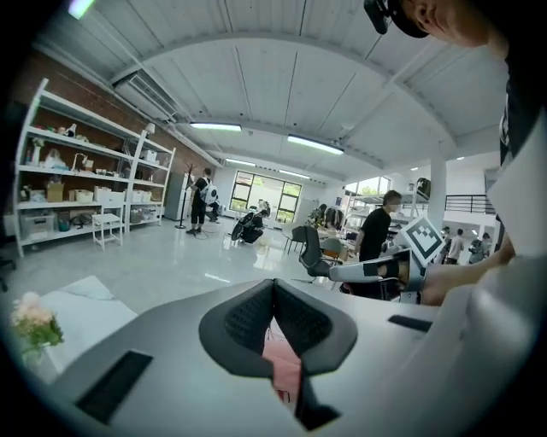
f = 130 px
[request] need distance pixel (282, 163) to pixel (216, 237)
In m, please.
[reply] Around 3.63 meters, point to point.
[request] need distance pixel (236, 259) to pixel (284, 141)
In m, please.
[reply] Around 3.46 meters, point to point.
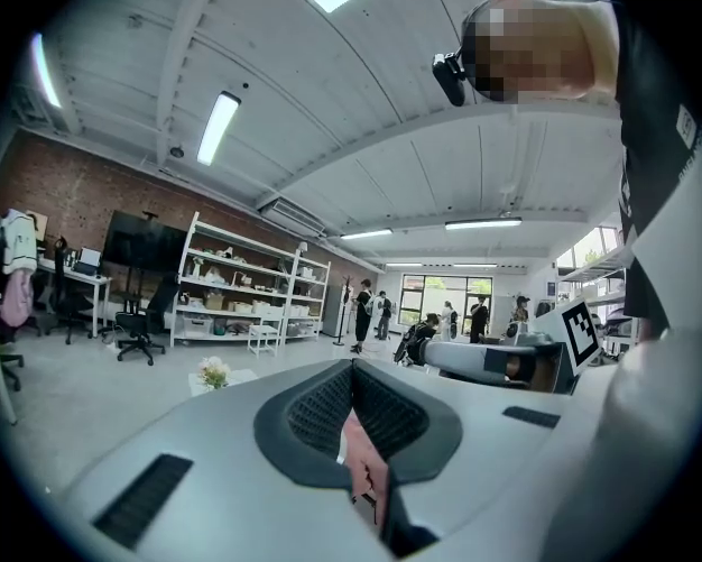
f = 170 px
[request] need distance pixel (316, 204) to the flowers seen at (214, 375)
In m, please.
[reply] Around 3.32 meters, point to point.
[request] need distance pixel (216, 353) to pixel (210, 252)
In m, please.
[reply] Around 1.63 meters, point to point.
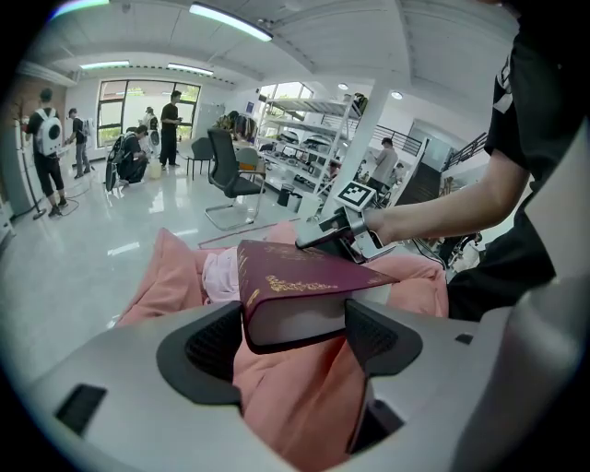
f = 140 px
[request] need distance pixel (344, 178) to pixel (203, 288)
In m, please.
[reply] Around 2.71 meters, point to point.
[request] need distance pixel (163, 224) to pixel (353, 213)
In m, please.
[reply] Around 1.88 meters, point to point.
